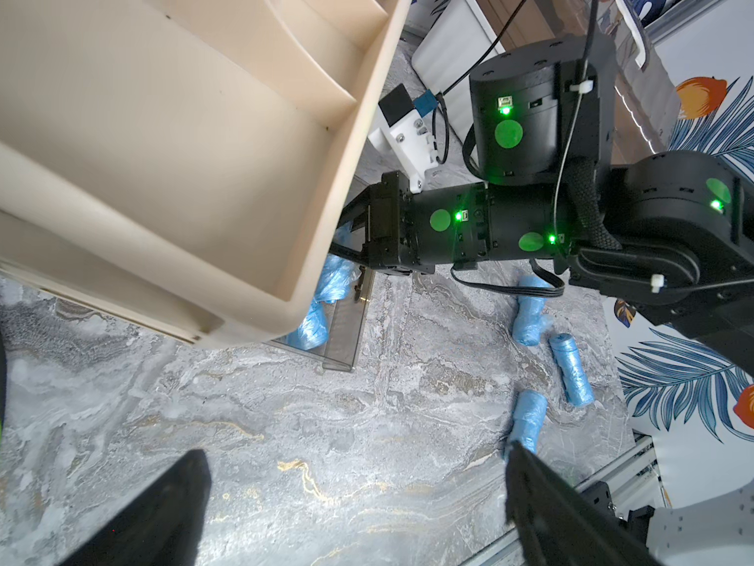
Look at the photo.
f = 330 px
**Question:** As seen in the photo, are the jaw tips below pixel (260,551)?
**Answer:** no

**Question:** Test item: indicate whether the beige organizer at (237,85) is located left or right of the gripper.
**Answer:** left

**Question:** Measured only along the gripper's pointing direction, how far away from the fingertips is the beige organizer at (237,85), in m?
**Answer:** 0.121

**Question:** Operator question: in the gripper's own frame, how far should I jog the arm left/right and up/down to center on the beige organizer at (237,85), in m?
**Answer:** left by 0.059, up by 0.094

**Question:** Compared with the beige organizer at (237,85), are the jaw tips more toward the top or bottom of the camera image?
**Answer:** bottom

